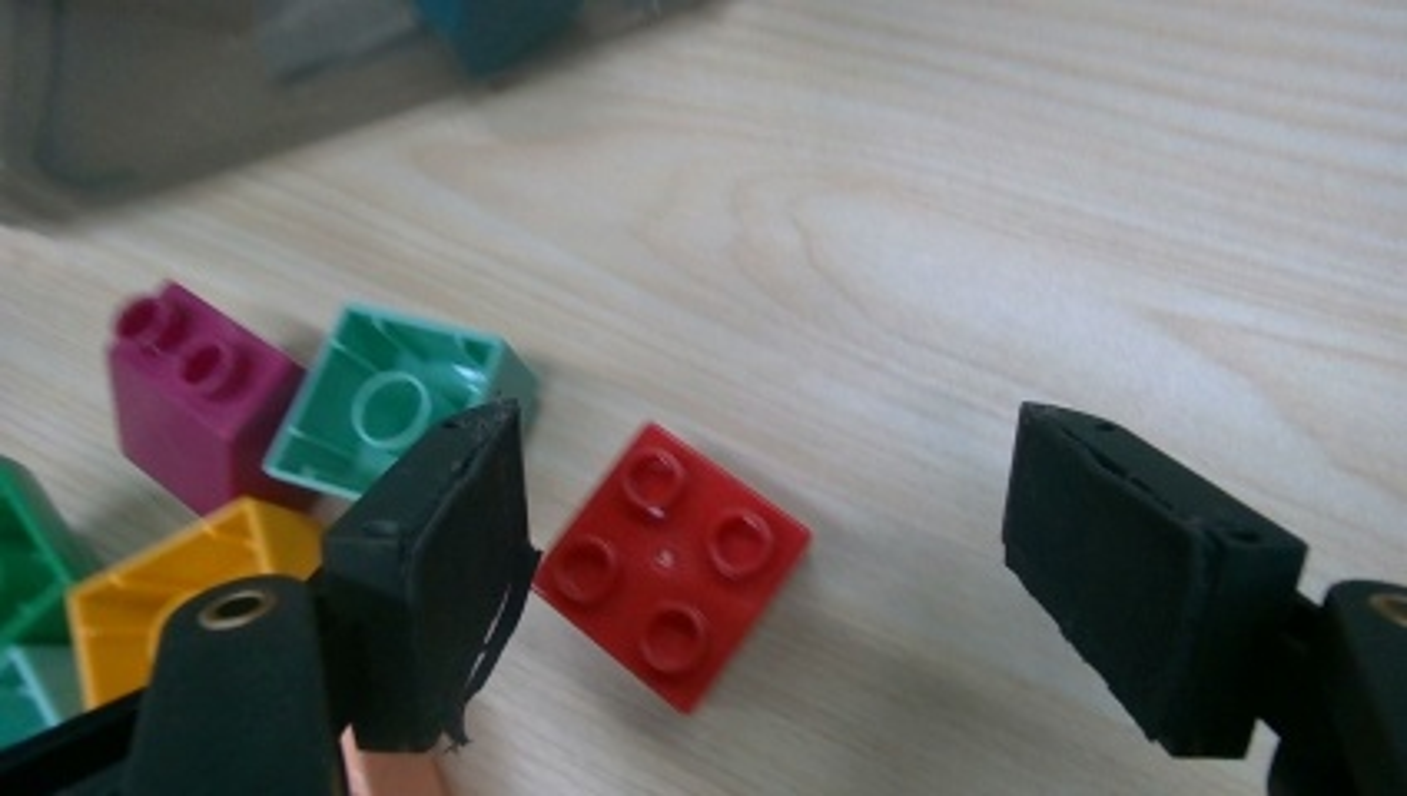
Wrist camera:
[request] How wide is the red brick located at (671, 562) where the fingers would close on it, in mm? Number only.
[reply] 32
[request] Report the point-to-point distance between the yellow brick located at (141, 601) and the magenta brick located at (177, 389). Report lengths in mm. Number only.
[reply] 36
